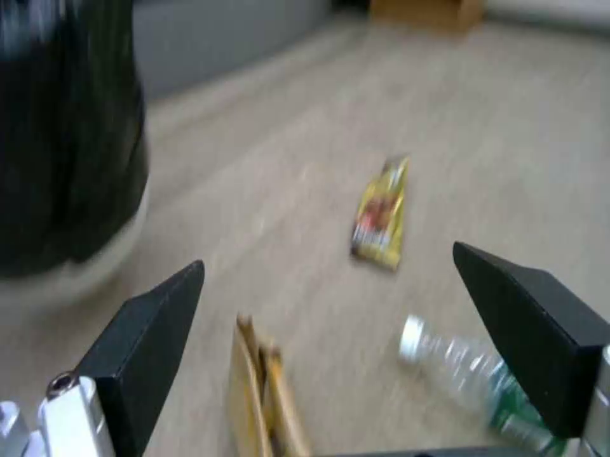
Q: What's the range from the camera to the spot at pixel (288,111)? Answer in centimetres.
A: I'd estimate 79.8 centimetres.
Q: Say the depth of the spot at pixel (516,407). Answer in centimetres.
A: That's 28.4 centimetres.
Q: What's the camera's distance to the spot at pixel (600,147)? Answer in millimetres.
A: Depth: 700 millimetres.
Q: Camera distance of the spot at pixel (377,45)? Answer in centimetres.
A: 119.4 centimetres.
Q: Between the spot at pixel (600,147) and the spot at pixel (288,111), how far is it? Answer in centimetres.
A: Approximately 72.2 centimetres.
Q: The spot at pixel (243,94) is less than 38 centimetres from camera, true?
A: no
